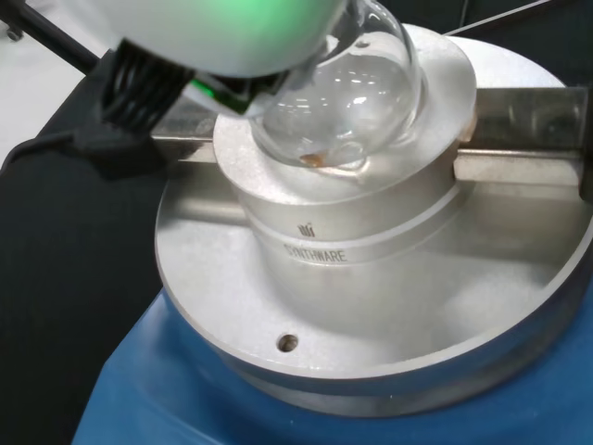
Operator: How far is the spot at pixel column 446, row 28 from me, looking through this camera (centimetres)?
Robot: ~37.0 cm.
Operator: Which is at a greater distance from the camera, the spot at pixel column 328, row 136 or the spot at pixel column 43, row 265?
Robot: The spot at pixel column 43, row 265.
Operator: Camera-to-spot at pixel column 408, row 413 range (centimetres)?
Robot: ~15.5 cm.
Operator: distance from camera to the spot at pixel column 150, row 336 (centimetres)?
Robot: ~20.0 cm.
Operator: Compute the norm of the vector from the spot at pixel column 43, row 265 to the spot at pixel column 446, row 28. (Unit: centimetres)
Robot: ~28.6 cm.
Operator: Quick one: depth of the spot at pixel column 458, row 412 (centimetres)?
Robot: ~15.7 cm.
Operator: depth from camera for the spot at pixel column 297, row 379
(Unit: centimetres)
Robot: ~14.3 cm.
